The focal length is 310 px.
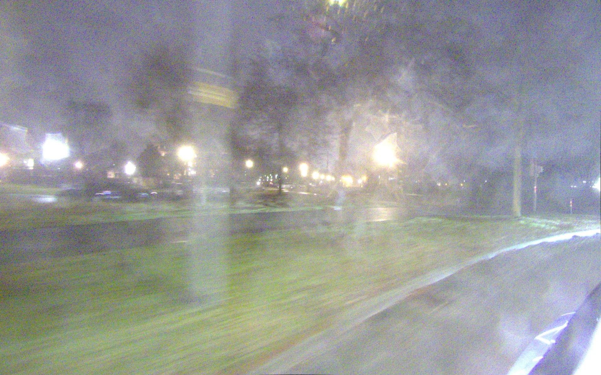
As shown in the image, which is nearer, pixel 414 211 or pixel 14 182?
pixel 414 211

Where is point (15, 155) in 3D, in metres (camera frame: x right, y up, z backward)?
(-68.24, 6.61, -75.38)

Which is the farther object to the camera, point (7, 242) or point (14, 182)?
point (14, 182)

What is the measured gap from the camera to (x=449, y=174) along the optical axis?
5913 centimetres

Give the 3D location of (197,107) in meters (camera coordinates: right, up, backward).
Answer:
(-1.04, 0.77, -3.23)

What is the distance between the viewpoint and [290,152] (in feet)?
92.0

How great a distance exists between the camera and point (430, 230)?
392 inches

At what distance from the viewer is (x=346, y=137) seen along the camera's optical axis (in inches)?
809

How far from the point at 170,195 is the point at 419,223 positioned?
72.5 ft

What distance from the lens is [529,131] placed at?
49.2ft

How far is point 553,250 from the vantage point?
23.8 feet

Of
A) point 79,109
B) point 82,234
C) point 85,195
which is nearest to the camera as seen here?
point 82,234

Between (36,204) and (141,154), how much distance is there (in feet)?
19.1

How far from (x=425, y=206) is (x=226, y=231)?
14.4 meters

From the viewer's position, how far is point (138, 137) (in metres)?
14.0

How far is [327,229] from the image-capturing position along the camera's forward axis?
9.19 metres

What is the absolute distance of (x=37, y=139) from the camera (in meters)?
61.0

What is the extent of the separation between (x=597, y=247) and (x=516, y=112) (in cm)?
616

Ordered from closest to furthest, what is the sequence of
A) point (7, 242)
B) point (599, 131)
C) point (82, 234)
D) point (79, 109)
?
1. point (7, 242)
2. point (82, 234)
3. point (599, 131)
4. point (79, 109)

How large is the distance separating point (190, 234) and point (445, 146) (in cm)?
6158

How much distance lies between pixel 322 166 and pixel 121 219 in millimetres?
19063

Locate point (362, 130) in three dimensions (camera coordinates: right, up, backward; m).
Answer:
(1.61, 1.26, -7.59)
